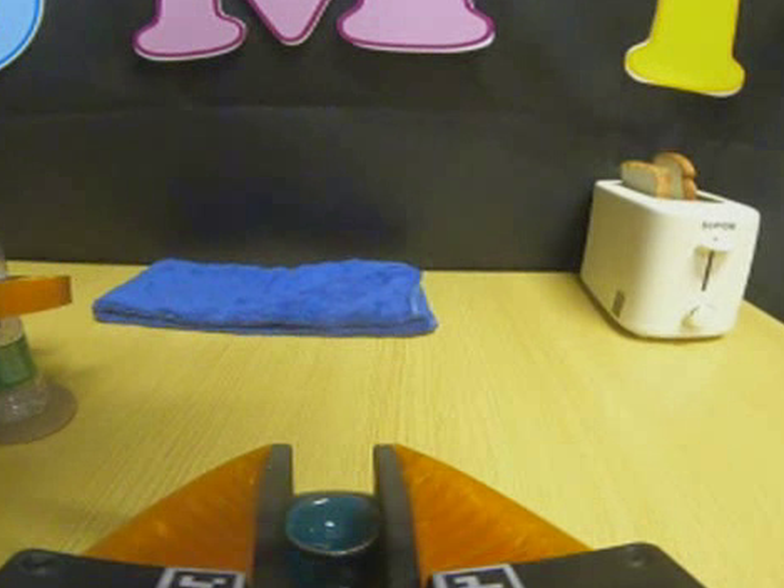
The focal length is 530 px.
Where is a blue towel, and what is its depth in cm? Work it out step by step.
Position in the image: (345, 296)
Edge pixels: (102, 296), (425, 298)
Span in the image = √((425 - 102)² + (298 - 296)²) = 323 px
Actual span ≈ 37.2 cm
Distance from the camera = focal length · actual span / span in the image = 530 · 37.2 / 323 = 61.0 cm
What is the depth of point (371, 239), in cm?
66.6
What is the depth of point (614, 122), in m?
0.56
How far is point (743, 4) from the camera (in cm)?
43.8
